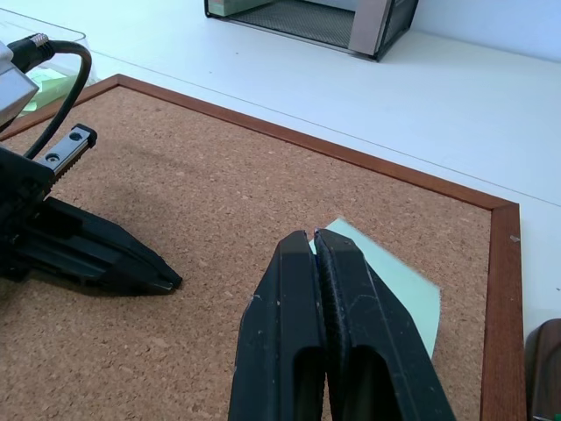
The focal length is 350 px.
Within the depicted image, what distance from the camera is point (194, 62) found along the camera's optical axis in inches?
17.00

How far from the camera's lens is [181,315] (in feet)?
0.568

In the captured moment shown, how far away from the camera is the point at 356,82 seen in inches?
16.57

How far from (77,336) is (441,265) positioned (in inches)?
7.93

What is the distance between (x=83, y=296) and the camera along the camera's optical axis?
0.580 ft

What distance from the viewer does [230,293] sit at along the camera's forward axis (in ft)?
0.605

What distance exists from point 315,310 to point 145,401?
11.9 centimetres

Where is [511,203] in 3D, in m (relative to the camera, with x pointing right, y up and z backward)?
(0.173, 0.005, -0.251)

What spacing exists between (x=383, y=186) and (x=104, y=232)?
0.190 m

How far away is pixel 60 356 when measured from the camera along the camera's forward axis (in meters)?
0.155

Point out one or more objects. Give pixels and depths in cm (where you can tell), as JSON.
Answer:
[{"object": "green note", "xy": [398, 284]}, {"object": "dark brown tray", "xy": [544, 363], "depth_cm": 16.9}]

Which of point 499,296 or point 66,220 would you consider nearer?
point 66,220

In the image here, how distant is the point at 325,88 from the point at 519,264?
0.918ft

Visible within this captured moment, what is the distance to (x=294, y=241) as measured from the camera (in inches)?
3.32

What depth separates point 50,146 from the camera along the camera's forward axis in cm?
26.4

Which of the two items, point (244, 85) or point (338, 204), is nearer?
point (338, 204)

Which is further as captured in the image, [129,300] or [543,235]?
[543,235]

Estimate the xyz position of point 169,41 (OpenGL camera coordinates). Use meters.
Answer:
(-0.149, 0.236, -0.478)
